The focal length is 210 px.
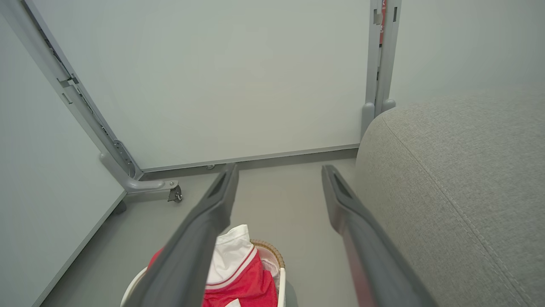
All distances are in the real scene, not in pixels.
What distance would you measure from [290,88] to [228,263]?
0.531 metres

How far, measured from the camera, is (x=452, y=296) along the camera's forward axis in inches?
8.28

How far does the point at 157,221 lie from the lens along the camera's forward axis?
76.3 cm

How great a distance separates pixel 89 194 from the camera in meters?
0.666

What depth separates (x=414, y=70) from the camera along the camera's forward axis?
632 millimetres

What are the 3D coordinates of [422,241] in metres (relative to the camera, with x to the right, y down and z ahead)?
(0.190, 0.113, 0.259)

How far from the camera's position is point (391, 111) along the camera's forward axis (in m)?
0.433

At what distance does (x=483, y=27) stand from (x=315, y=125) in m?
0.545

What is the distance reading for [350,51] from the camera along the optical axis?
0.615m

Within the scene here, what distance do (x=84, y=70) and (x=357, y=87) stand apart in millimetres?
912

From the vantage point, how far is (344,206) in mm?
82

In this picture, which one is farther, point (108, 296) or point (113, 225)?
point (113, 225)

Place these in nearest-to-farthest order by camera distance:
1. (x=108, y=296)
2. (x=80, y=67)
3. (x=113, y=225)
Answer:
(x=108, y=296) → (x=80, y=67) → (x=113, y=225)

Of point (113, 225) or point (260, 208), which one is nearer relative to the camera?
point (260, 208)

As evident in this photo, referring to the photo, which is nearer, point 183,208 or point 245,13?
point 245,13

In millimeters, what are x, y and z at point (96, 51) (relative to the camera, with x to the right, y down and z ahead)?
(-562, -323, 643)

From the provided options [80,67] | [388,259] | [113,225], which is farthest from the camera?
[113,225]

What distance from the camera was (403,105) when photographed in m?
0.434

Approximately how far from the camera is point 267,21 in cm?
58.4

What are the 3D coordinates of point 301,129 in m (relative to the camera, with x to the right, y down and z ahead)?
(0.107, -0.086, 0.765)

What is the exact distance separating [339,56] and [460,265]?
1.906ft

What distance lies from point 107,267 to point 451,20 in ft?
4.108

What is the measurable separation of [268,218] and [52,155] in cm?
65.8
